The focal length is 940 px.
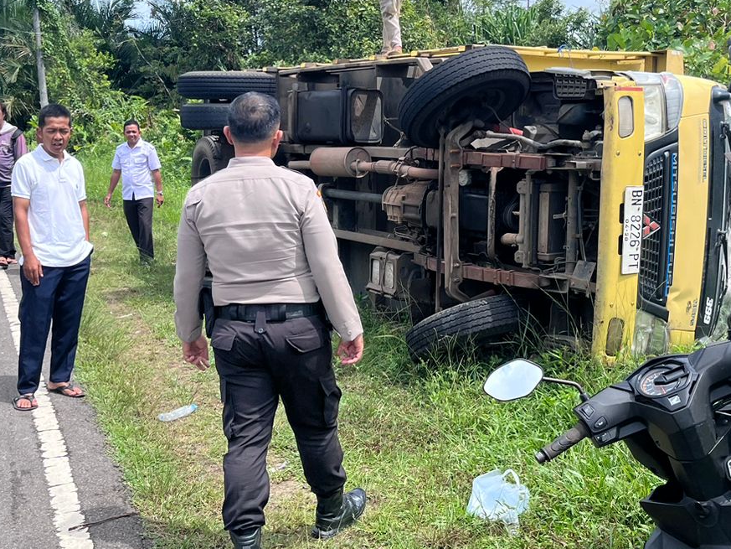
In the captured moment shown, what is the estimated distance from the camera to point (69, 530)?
4.51 m

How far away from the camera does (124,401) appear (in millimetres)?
6243

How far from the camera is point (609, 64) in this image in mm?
6766

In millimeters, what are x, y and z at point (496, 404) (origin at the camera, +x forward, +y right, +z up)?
(5459, 764, -749)

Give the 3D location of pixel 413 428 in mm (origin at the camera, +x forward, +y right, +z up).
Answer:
(5475, 279, -887)

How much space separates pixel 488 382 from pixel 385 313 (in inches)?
206

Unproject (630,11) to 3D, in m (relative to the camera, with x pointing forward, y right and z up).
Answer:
(13.56, 3.91, 3.89)

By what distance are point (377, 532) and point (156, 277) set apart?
6.67 m

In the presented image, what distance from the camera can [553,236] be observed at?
19.1 feet

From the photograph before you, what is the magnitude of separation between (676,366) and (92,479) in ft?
12.1

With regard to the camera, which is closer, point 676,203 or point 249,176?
point 249,176

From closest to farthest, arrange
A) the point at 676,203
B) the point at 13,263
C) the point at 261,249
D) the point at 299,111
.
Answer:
the point at 261,249
the point at 676,203
the point at 299,111
the point at 13,263

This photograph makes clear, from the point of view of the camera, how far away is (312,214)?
3.85 m

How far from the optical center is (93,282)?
408 inches

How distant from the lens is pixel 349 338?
12.9ft

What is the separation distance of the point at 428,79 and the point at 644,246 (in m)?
1.71

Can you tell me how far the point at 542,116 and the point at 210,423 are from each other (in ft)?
9.58

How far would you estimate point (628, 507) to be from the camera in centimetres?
399

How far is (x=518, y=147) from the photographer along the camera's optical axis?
596 cm

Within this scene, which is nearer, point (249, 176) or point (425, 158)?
point (249, 176)

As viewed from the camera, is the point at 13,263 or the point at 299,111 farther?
the point at 13,263

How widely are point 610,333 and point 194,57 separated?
2453 cm

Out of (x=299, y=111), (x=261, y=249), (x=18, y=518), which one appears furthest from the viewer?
(x=299, y=111)
